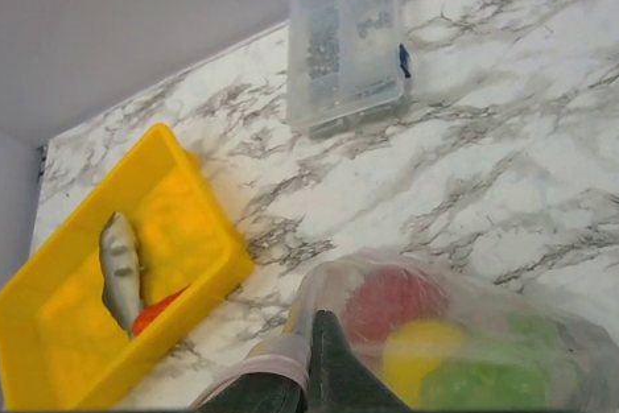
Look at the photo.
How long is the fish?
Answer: About 15.7 centimeters, I think.
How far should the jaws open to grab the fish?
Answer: 4.5 centimeters
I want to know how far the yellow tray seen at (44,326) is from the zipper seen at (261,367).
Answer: 75.9 centimeters
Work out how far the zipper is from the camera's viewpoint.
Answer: Looks like 10.2 centimeters.
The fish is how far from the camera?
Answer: Somewhere near 63.7 centimeters.
